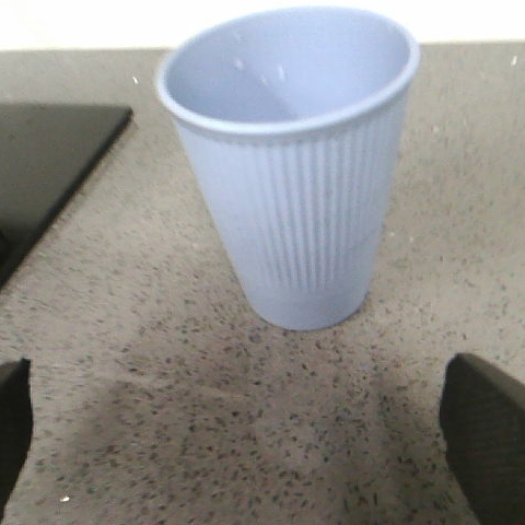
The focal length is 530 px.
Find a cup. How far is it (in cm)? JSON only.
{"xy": [292, 165], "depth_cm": 14.6}
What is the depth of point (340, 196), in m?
0.159
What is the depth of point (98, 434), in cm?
20.4
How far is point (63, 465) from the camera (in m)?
0.197
